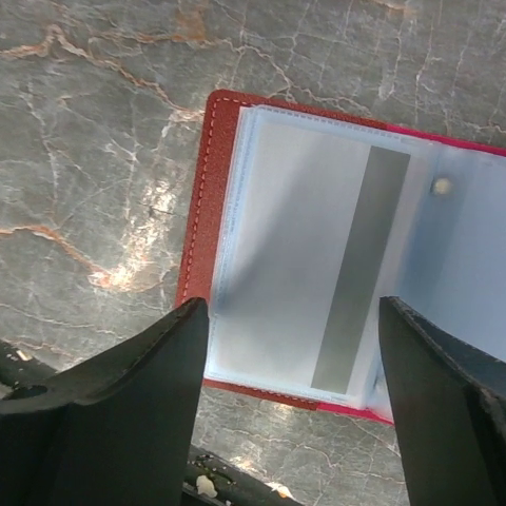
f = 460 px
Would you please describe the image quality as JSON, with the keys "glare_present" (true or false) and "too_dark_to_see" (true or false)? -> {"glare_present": true, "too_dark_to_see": false}
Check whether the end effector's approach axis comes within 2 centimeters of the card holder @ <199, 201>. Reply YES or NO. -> NO
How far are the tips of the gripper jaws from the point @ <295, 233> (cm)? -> 2.5 centimeters
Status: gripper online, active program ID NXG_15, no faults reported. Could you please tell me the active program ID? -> NXG_15
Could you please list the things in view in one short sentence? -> An open card holder with clear plastic sleeves lies on a marbled stone-look surface, with dark gripper fingers at the bottom of the view.
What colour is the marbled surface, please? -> Mostly grey, with some brownish and pale veins
